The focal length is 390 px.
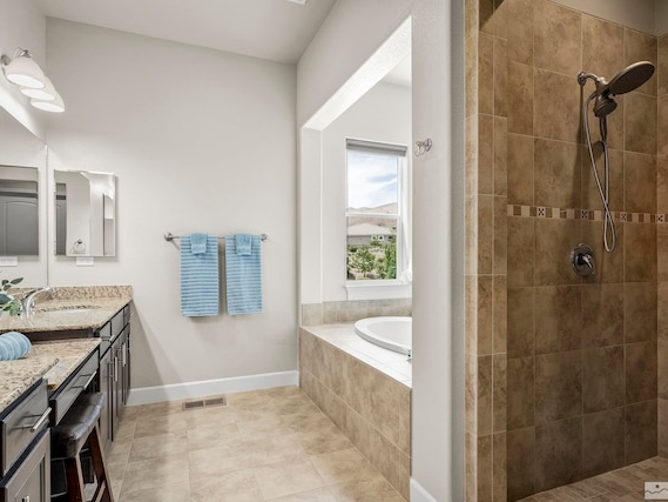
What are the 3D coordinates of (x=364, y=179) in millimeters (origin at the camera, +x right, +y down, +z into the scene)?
(303, -706, 3831)

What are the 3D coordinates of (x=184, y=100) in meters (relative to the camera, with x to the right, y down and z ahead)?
(-1.27, -1.28, 3.35)

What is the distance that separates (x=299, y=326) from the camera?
3609 mm

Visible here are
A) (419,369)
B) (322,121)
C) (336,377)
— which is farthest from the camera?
(322,121)

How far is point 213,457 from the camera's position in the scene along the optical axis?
236cm

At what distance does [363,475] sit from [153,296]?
2173 mm

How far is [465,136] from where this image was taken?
1611 mm

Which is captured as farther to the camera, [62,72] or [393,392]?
[62,72]

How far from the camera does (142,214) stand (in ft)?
10.6

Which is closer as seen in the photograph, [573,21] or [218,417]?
[573,21]

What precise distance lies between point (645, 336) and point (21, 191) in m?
3.96

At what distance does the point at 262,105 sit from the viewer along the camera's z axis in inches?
141

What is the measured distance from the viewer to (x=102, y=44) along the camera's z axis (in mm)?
3122

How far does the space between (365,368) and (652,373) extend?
167 centimetres

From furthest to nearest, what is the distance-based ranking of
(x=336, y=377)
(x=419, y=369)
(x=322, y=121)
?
(x=322, y=121), (x=336, y=377), (x=419, y=369)

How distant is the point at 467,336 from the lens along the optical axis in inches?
62.7

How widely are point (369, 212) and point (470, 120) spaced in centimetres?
225

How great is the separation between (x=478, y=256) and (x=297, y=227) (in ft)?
7.57

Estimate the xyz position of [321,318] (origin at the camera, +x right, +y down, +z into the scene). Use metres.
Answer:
(-0.12, 0.62, 3.60)

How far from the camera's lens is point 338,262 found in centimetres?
364

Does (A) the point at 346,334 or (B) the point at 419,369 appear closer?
(B) the point at 419,369

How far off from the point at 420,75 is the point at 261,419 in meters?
2.52

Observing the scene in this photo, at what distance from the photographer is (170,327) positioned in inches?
130
